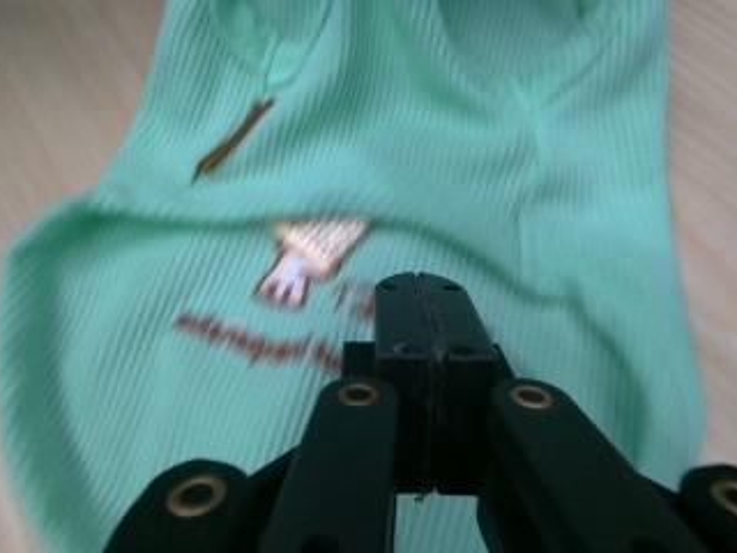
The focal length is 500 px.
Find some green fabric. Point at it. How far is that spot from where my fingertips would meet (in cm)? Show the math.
Where the fingertips would meet: at (405, 305), depth ≈ 11.2 cm
Green fabric: at (461, 125), depth ≈ 16.4 cm
Forward = object depth - fingertip depth = 16.4 - 11.2 = 5.2 cm
Right of the fingertips ≈ 2.3 cm
Down from the fingertips ≈ -5.6 cm
Total distance = sqrt(forward^2 + right^2 + down^2) = sqrt(5.2^2 + 2.3^2 + (-5.6)^2) = 8.0 cm
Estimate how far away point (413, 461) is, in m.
0.075
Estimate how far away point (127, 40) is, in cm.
19.3
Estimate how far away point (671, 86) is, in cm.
17.0
